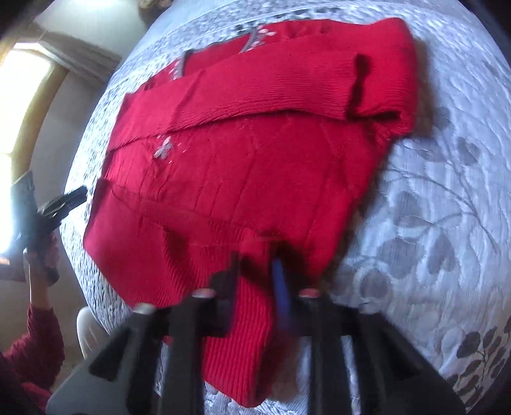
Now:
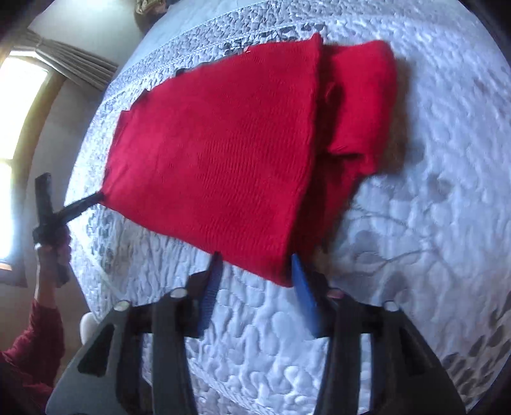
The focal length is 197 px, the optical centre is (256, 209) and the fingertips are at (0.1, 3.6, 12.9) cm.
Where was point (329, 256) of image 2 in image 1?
[368, 222]
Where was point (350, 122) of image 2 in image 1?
[380, 85]
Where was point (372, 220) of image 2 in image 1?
[411, 181]
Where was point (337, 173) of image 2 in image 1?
[368, 134]
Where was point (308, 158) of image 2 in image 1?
[342, 117]
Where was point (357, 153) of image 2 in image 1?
[392, 111]
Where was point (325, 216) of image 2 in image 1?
[361, 178]
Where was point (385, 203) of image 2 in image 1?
[422, 164]
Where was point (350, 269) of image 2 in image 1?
[393, 235]
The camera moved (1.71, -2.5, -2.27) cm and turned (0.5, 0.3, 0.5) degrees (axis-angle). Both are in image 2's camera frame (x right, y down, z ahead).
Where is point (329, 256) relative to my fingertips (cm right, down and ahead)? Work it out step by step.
In image 1: (368, 222)
Lens distortion: too large to triangulate
Depth by eye ≈ 12.6 cm
Right of the camera ≈ 5.0 cm
Down from the camera ≈ 3.2 cm
Offset = (right, down, depth) − fingertips = (5.0, 3.2, 12.6) − (0.1, 3.6, 12.9) = (4.9, -0.4, -0.3) cm
Between the fingers? maybe
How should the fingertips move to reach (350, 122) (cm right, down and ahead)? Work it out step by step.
In image 1: (380, 85)
Lens distortion: too large to triangulate
Depth by eye ≈ 11.9 cm
Right of the camera ≈ 6.7 cm
Down from the camera ≈ -6.2 cm
Offset = (right, down, depth) − fingertips = (6.7, -6.2, 11.9) − (0.1, 3.6, 12.9) = (6.6, -9.8, -1.0) cm
Between the fingers? no
